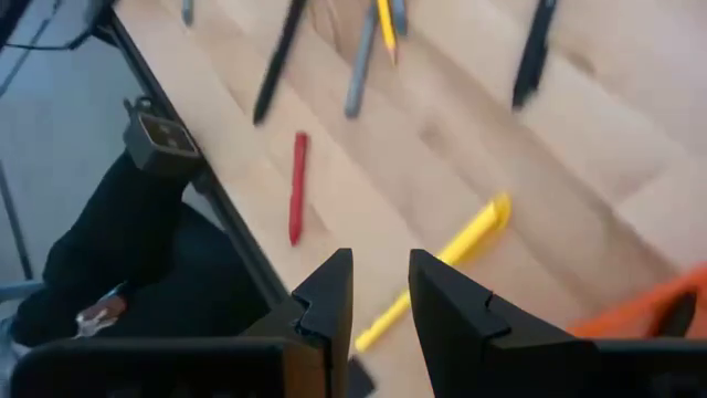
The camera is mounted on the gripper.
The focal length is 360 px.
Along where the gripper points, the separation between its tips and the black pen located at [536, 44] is 14.0 centimetres.
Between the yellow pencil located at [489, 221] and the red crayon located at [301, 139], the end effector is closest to the yellow pencil.
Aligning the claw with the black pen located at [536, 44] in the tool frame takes 10.1 centimetres right and 6.9 centimetres up.
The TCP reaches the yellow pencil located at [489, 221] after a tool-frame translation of 7.0 centimetres right, 3.0 centimetres down and 9.8 centimetres forward.
